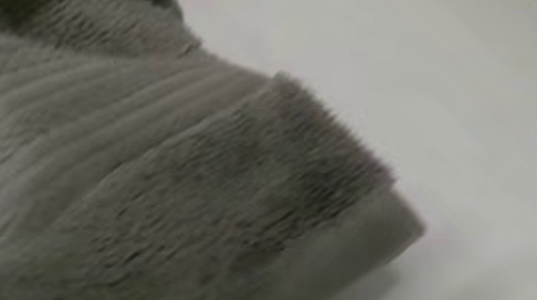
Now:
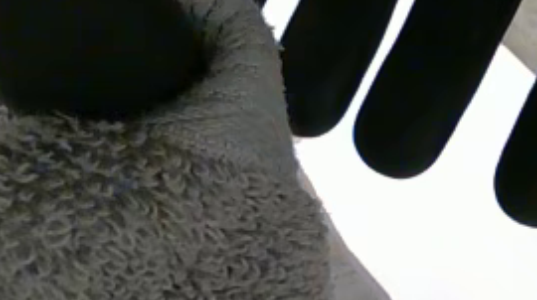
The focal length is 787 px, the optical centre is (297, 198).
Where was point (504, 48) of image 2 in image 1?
out of view
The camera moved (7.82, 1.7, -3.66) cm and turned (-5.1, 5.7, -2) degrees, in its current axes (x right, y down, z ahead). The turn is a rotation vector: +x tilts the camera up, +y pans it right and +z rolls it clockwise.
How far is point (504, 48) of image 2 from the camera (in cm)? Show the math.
Match in image 1: out of view, so can't triangulate
Depth ≈ 65.5 cm
